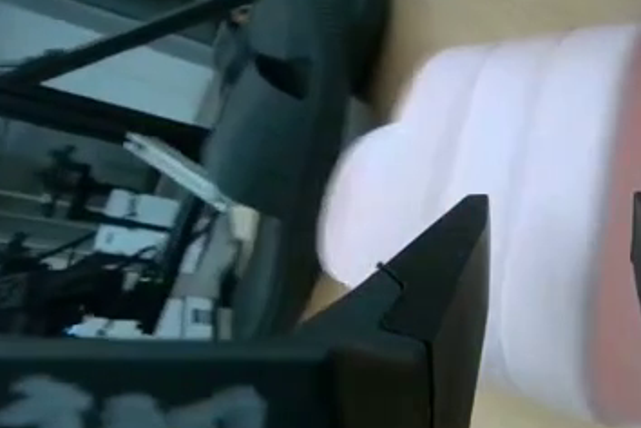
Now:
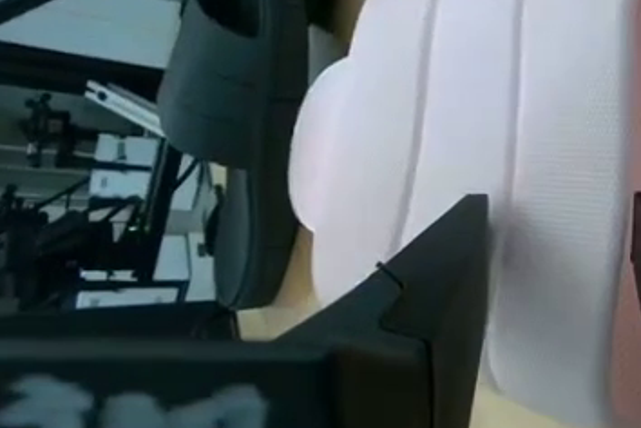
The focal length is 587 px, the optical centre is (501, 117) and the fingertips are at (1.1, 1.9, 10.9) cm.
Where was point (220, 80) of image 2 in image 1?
[267, 135]
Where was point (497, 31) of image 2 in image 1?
[516, 100]
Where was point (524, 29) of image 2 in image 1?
[537, 99]
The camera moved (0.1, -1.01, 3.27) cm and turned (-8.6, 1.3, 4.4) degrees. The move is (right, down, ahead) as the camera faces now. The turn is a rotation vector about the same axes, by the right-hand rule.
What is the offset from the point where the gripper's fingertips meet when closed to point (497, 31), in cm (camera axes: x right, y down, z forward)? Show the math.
In image 1: (516, 100)
Lens distortion: small
With the camera's turn undone = (516, 100) rotated by (8.6, -1.3, -4.4) degrees = (498, 10)
Parallax in y = 10 - 31 = -21 px
Pixels from centre = 10 - 117 = -107 px
Depth = (focal length * move down - pixels from centre * move ahead) / parallax = (587 * (-1.01) - (-107) * 3.27) / (-21) = (-592.87 - (-349.89)) / (-21) = -242.98 / (-21) = 11.6 cm
Right of the camera = (x - centre x) * depth / focal length = (497 - 501) * 11.6 / 587 = -0.1 cm
Down from the camera = (y - centre y) * depth / focal length = (31 - 117) * 11.6 / 587 = -1.7 cm
From the fingertips = (right, down, depth) - fingertips = (-0.1, -1.7, 11.6) - (1.1, 1.9, 10.9) = (-1.2, -3.6, 0.7) cm
Between the fingers? no
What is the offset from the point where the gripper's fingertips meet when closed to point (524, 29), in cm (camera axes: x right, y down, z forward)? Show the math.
In image 1: (537, 99)
Lens distortion: small
With the camera's turn undone = (537, 99) rotated by (8.6, -1.3, -4.4) degrees = (519, 8)
Parallax in y = 8 - 29 = -21 px
Pixels from centre = 8 - 117 = -109 px
Depth = (focal length * move down - pixels from centre * move ahead) / parallax = (587 * (-1.01) - (-109) * 3.27) / (-21) = (-592.87 - (-356.43)) / (-21) = -236.44 / (-21) = 11.3 cm
Right of the camera = (x - centre x) * depth / focal length = (524 - 501) * 11.3 / 587 = 0.4 cm
Down from the camera = (y - centre y) * depth / focal length = (29 - 117) * 11.3 / 587 = -1.7 cm
From the fingertips = (right, down, depth) - fingertips = (0.4, -1.7, 11.3) - (1.1, 1.9, 10.9) = (-0.7, -3.6, 0.4) cm
Between the fingers? no
